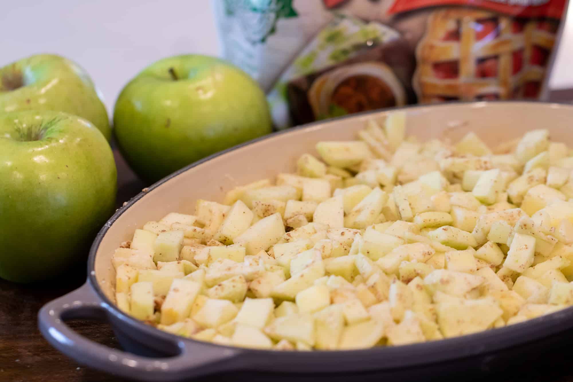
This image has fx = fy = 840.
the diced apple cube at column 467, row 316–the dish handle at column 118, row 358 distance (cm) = 12.6
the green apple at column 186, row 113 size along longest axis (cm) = 8.2
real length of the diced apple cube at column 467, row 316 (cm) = 2.4
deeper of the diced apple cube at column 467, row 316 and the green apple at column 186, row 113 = green apple
